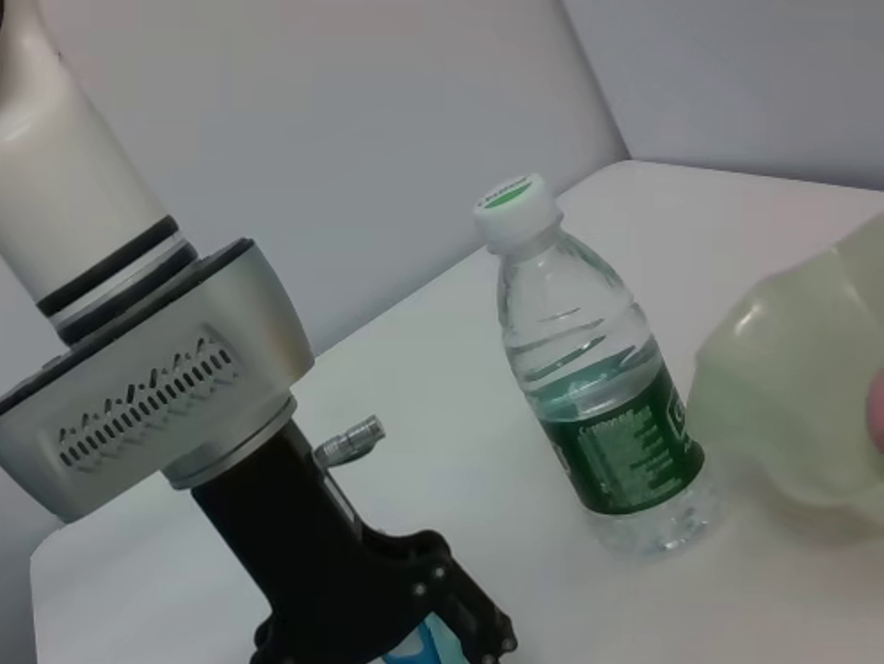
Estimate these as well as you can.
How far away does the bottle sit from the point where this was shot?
441mm or so.
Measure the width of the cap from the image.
That'd be about 31mm.
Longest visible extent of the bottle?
My estimate is 177mm.
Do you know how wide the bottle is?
57mm or so.
